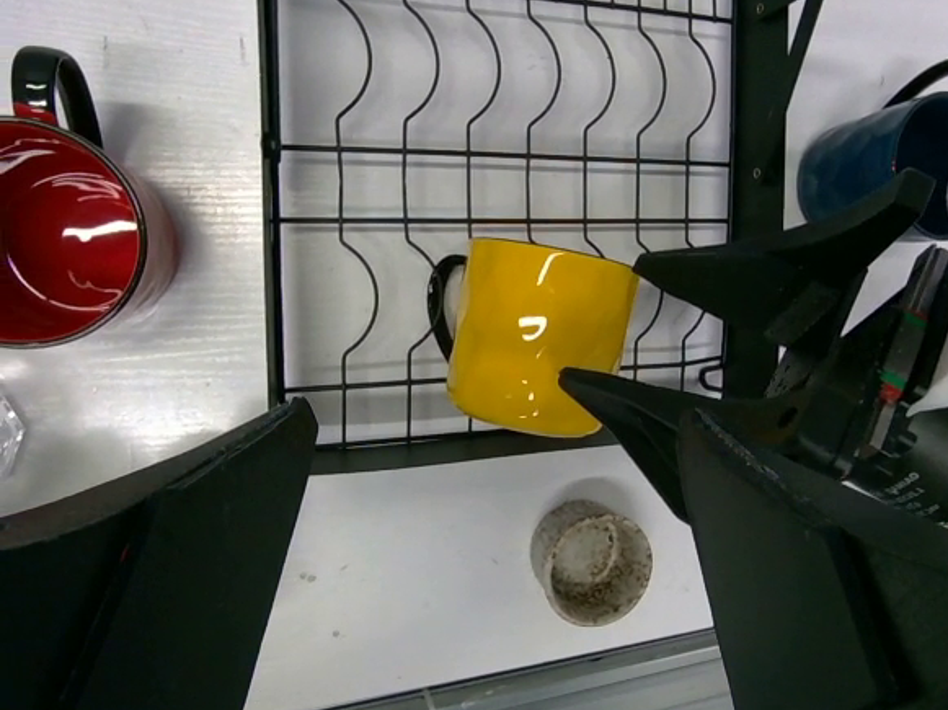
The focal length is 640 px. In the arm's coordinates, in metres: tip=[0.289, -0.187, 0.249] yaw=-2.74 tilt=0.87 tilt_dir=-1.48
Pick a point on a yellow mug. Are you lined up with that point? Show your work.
Yellow mug: pixel (531, 338)
Going straight down, the gripper lands at: (373, 348)
Offset right in the picture ≈ 0.054 m
Offset up in the picture ≈ 0.012 m
Picture right, in the arm's axes = (cos(yaw), sin(yaw)) = (cos(-2.74), sin(-2.74)) = (-0.920, -0.391)
Picture up, in the arm's axes = (-sin(yaw), cos(yaw)) = (0.391, -0.920)
Move = offset right * picture right + offset up * picture up = 0.054 * (-0.920, -0.391) + 0.012 * (0.391, -0.920) = (-0.045, -0.032) m
Target = tip + move = (0.289, -0.187) + (-0.045, -0.032) = (0.244, -0.219) m
Distance to move = sqrt((-0.045)^2 + (-0.032)^2) = 0.055 m
Lined up (within 0.02 m)? 0.055 >= 0.02, so no
